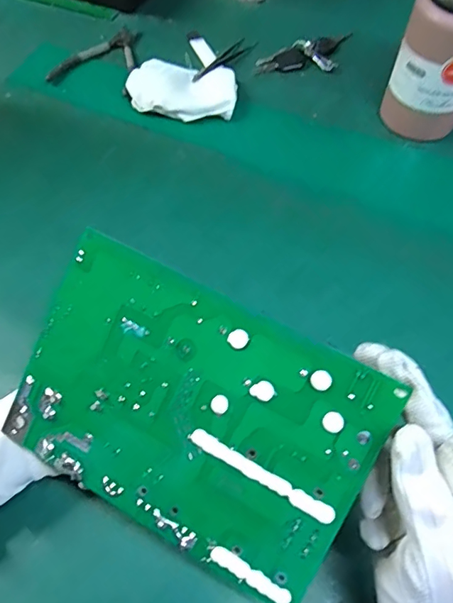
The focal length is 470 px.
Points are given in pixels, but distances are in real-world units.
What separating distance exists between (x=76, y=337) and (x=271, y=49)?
54.1 centimetres

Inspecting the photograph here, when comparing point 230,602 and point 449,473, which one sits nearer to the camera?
point 449,473

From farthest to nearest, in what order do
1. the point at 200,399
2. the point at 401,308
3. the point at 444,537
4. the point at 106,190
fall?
the point at 106,190
the point at 401,308
the point at 200,399
the point at 444,537

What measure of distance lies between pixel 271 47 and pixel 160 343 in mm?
541

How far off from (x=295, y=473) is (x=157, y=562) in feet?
0.487

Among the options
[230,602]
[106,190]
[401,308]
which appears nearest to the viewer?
[230,602]

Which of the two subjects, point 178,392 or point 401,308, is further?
point 401,308

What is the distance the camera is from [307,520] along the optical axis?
24.5 centimetres

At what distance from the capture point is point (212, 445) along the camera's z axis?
0.843ft

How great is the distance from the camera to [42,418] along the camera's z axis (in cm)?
28.3

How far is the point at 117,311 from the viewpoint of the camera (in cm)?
27.2

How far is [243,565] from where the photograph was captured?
254 millimetres

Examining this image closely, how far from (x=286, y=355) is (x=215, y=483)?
3.18 inches

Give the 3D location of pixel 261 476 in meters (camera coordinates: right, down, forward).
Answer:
(0.019, 0.093, 0.249)

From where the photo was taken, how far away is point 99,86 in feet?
1.915

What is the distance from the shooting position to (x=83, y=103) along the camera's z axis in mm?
568

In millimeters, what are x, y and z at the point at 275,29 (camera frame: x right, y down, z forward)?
(68, -382, 662)

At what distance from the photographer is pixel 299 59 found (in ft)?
2.015

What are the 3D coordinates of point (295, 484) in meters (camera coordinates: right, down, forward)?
(0.036, 0.095, 0.246)

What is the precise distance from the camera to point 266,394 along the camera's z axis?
0.819ft

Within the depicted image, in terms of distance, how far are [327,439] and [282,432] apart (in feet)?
0.077

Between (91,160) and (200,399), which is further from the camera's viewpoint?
(91,160)

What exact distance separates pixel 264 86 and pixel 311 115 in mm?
76
